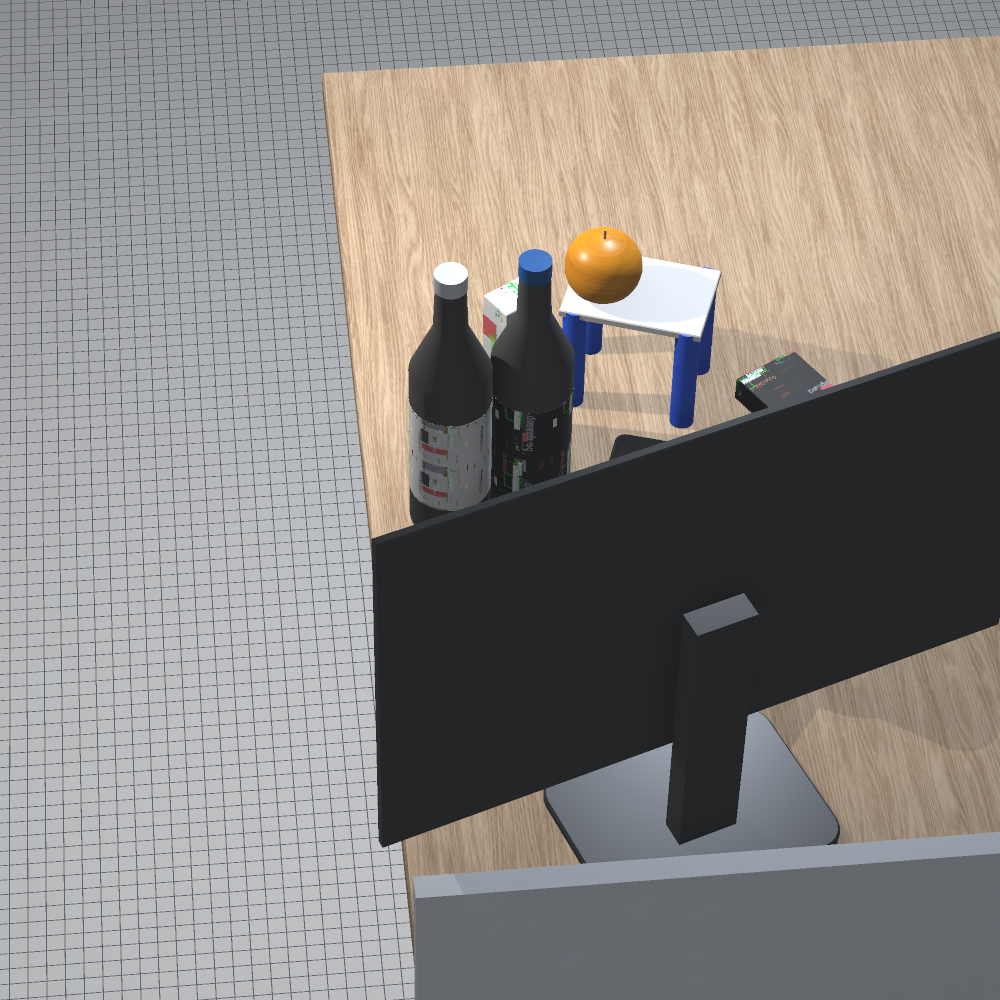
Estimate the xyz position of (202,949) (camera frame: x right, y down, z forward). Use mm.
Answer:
(-323, 488, 3450)

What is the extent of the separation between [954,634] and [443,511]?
0.50 meters

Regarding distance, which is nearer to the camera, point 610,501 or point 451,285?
point 610,501

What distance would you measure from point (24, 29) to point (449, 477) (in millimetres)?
1891

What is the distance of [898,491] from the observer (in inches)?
100.24

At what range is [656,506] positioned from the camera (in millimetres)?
2421

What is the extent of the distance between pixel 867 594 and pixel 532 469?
0.42 meters

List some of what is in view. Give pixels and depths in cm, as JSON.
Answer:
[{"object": "bottle", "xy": [531, 386], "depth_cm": 284.4}]

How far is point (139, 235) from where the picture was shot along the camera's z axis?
425.4cm

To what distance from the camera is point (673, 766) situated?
266.0 cm

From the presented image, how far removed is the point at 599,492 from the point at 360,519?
1538 mm

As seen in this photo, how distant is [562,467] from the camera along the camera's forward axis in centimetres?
293.9

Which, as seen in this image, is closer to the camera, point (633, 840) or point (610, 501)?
point (610, 501)

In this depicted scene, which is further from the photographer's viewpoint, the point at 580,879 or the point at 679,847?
the point at 679,847

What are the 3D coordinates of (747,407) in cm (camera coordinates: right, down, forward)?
(24.1, -9.0, 308.7)

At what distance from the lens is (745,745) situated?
9.135ft

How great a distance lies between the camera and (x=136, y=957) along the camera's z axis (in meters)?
3.44

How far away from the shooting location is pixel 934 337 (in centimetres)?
316.3
